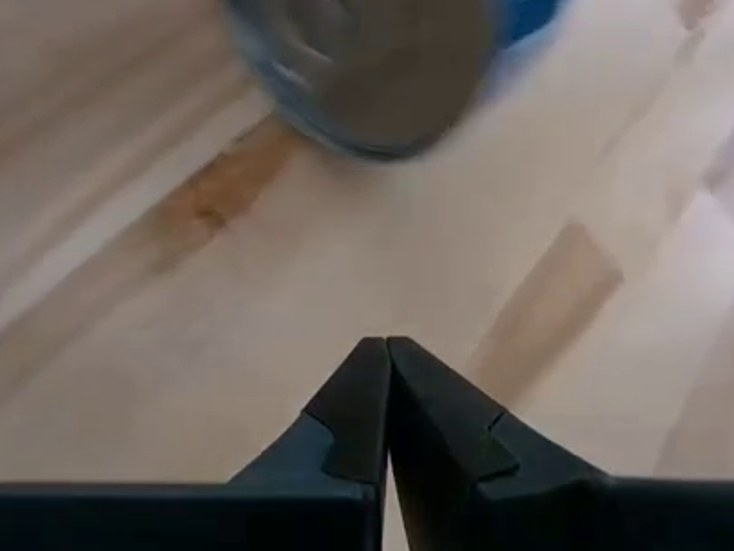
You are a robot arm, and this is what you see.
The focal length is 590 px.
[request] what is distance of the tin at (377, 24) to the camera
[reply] It's 11.7 centimeters away.
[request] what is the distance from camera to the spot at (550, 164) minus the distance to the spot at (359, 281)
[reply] Depth difference is 4.3 centimeters.
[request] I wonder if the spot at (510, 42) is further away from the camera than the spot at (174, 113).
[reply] No.
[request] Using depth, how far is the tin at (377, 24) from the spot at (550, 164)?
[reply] I get 11.7 centimeters.
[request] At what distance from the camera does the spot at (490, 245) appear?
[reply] Close to 19.6 centimeters.
